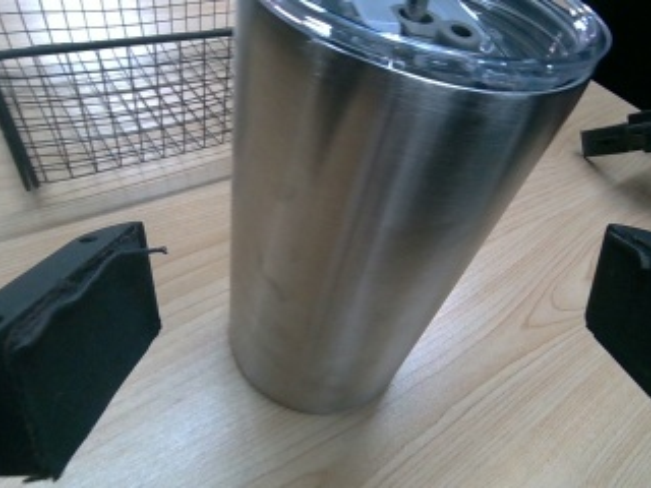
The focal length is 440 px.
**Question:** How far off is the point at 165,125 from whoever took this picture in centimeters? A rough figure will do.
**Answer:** 30

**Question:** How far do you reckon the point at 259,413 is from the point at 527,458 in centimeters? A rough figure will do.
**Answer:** 12

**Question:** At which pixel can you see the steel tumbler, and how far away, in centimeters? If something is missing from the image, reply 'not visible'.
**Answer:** 371,204, 10 centimeters

